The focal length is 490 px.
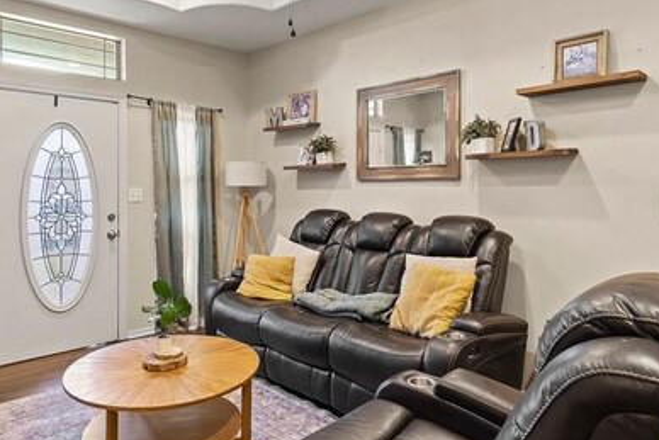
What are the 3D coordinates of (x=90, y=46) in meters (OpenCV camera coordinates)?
(-2.12, -1.54, 4.13)

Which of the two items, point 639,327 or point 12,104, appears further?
point 12,104

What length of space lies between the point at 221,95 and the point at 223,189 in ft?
3.20

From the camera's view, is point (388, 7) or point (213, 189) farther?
point (213, 189)

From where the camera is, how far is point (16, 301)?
12.1 ft

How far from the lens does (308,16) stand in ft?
13.5

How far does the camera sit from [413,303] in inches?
116

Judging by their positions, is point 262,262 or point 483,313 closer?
point 483,313

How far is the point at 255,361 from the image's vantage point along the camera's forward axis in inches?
98.2

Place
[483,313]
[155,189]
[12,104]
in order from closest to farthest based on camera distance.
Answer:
[483,313] < [12,104] < [155,189]

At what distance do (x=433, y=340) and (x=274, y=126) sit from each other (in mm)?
2894

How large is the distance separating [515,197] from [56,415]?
3.12 metres

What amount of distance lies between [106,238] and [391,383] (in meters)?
3.11

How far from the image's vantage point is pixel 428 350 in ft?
8.28

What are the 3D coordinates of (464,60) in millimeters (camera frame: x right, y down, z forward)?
(947, -1138, 3494)

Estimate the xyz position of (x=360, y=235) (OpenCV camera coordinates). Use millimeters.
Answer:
(227, 107, 3738)

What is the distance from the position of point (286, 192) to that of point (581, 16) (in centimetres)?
287

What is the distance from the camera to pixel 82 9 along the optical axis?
380 cm

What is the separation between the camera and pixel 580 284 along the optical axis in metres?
3.04

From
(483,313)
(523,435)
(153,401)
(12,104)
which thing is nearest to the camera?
(523,435)

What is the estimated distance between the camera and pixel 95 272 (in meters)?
4.11

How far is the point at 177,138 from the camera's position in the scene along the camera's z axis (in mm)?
4589

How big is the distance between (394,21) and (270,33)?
1.27 m
